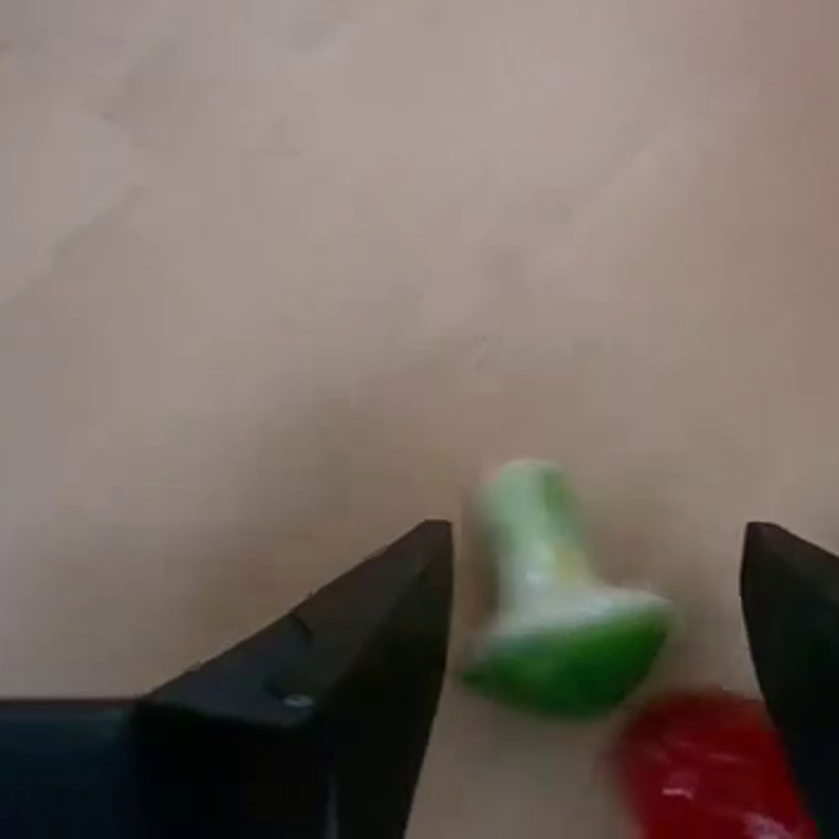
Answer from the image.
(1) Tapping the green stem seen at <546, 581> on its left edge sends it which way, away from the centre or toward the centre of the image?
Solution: away from the centre
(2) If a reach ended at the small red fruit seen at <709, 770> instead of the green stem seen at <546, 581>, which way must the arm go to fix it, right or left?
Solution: left
